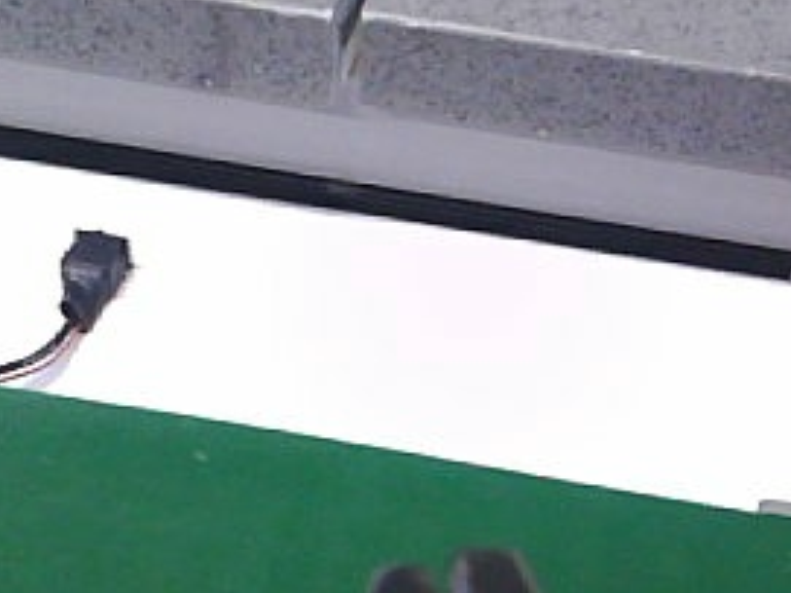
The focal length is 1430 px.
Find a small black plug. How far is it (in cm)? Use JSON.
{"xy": [97, 264], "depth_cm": 51.5}
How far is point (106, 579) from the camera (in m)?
0.35
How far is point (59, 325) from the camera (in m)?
0.51
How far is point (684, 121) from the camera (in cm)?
49.5
